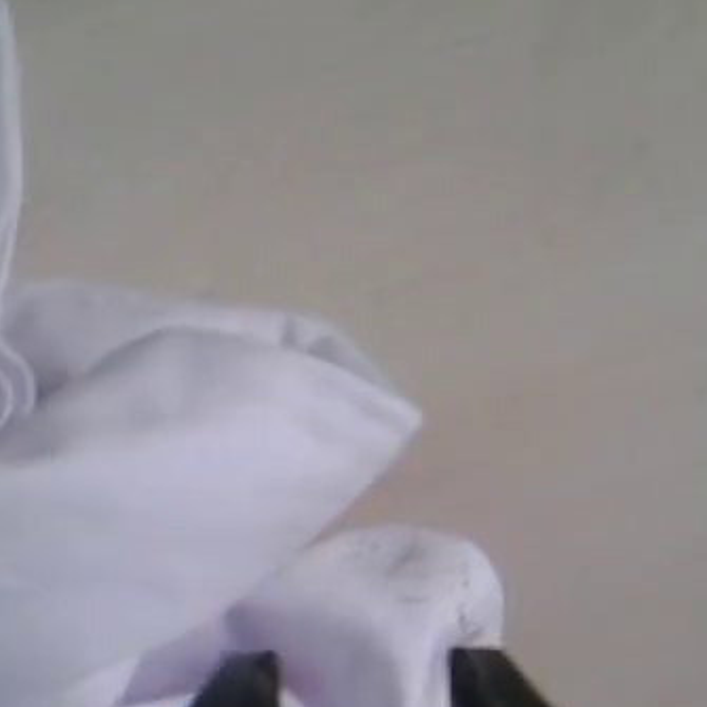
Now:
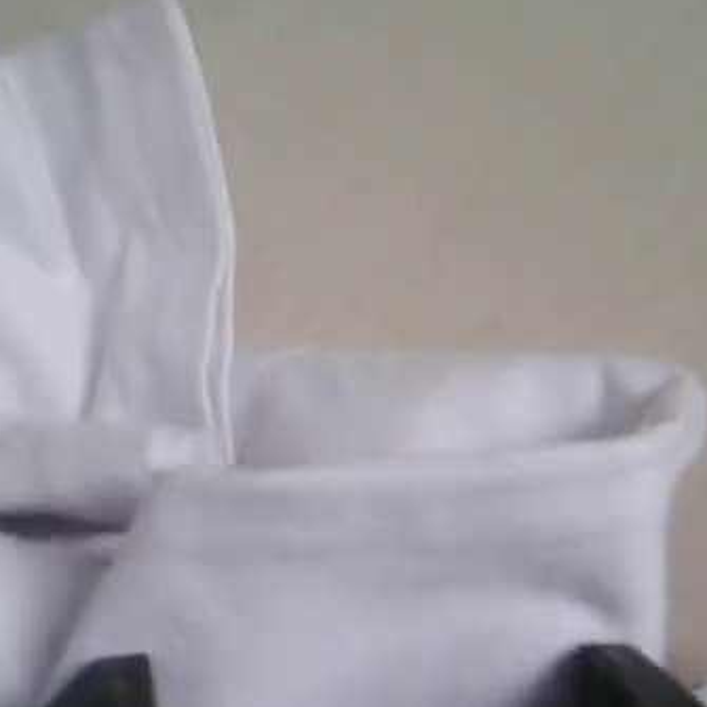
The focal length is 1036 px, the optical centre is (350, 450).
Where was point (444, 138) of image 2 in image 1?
[170, 168]
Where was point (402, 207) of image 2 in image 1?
[134, 211]
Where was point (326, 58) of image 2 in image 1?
[91, 96]
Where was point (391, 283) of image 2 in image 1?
[119, 265]
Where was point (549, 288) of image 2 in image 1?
[232, 284]
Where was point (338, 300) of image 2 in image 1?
[77, 271]
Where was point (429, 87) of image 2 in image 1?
[164, 132]
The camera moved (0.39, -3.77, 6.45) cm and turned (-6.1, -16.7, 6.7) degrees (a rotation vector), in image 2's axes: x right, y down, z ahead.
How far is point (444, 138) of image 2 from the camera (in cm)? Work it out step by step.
In image 1: (170, 168)
Lens distortion: small
Without the rotation = (170, 168) rotated by (6.1, 16.7, -6.7) degrees = (434, 55)
Shift in y = 55 − 138 = -83 px
Pixels from centre = 55 − 450 = -395 px
Depth = (focal length × move down − pixels from centre × move ahead) / shift = (1036 × (-3.77) − (-395) × 6.45) / (-83) = (-3905.72 − (-2547.75)) / (-83) = -1357.97 / (-83) = 16.4 cm
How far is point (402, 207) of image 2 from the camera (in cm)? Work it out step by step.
In image 1: (134, 211)
Lens distortion: small
Without the rotation = (134, 211) rotated by (6.1, 16.7, -6.7) degrees = (404, 107)
Shift in y = 107 − 207 = -100 px
Pixels from centre = 107 − 450 = -343 px
Depth = (focal length × move down − pixels from centre × move ahead) / shift = (1036 × (-3.77) − (-343) × 6.45) / (-100) = (-3905.72 − (-2212.35)) / (-100) = -1693.37 / (-100) = 16.9 cm
